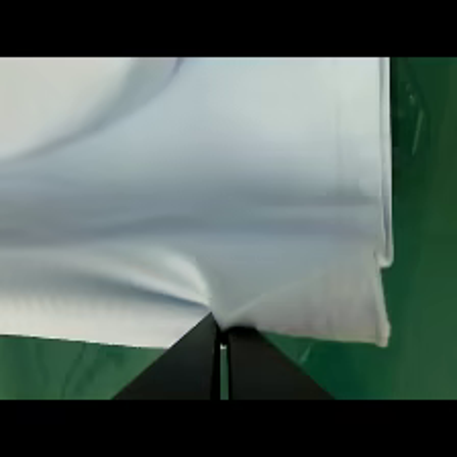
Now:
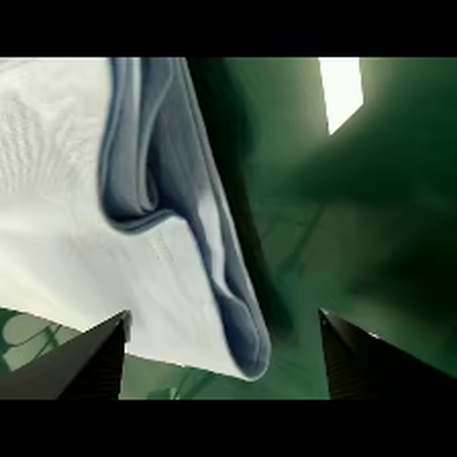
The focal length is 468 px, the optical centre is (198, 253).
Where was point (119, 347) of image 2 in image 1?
on the gripper
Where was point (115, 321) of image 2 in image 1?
on the gripper
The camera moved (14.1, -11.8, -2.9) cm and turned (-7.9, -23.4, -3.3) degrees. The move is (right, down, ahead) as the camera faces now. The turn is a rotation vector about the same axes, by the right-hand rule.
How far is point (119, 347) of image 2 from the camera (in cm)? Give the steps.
Same point in image 1: it moves with the camera, so can't triangulate
Estimated depth ≈ 15.6 cm
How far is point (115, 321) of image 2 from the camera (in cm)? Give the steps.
Same point in image 1: it moves with the camera, so can't triangulate
Estimated depth ≈ 15.7 cm
